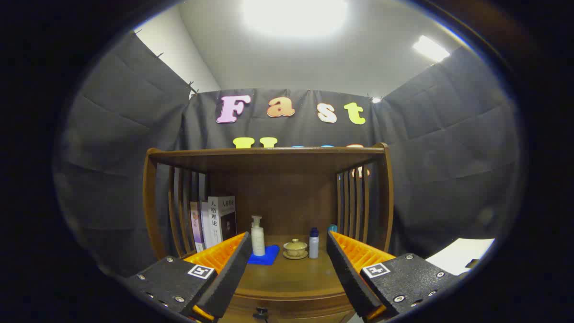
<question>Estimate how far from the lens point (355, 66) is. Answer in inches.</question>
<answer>69.7 in.</answer>
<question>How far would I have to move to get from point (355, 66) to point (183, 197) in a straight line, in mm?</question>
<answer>2623 mm.</answer>
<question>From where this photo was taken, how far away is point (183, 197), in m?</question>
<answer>0.411 m.</answer>
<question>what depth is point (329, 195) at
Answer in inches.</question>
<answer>23.5 in.</answer>
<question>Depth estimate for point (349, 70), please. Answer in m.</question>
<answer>1.898 m.</answer>
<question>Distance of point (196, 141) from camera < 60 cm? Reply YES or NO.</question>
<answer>NO.</answer>
